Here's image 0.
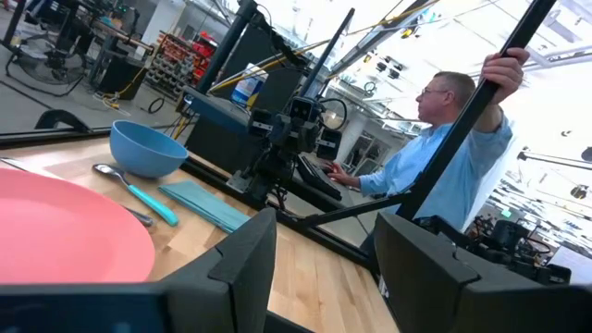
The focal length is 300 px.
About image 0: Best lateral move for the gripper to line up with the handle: left.
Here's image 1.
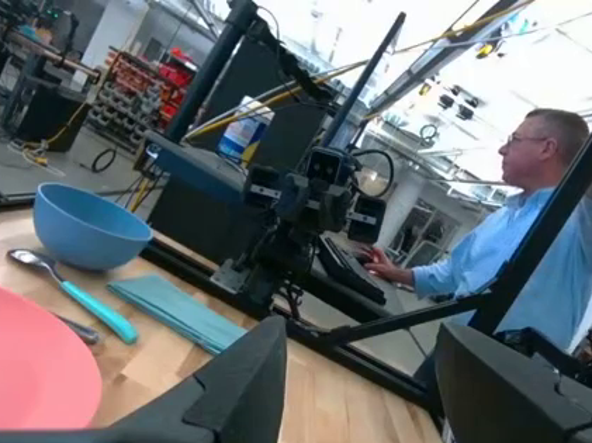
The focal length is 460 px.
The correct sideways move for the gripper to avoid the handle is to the right.
